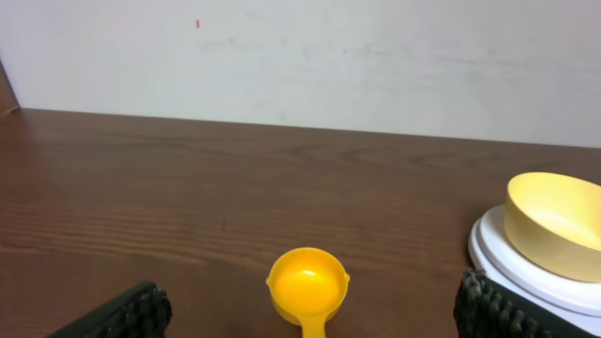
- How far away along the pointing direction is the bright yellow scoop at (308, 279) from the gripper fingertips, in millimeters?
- Roughly 146 mm.
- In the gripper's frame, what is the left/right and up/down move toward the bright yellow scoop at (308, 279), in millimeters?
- Left 4 mm / down 128 mm.
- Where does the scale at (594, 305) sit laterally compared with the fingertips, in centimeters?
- Right 22.3 cm.
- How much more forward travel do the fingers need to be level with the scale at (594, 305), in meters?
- Roughly 0.118 m.
